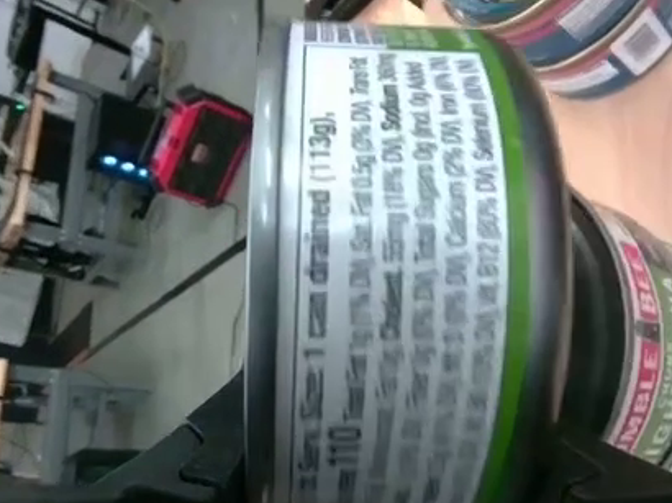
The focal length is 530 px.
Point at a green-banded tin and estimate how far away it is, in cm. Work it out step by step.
Position in the image: (407, 259)
Edges: (248, 285), (569, 285)
Span in the image = 569 − 248 = 321 px
Actual span ≈ 3.6 cm
Depth = focal length × actual span ÷ span in the image = 530 × 3.6 ÷ 321 = 5.9 cm
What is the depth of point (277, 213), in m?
0.060
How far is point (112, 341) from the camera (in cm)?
363.3
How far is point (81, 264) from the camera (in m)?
3.528
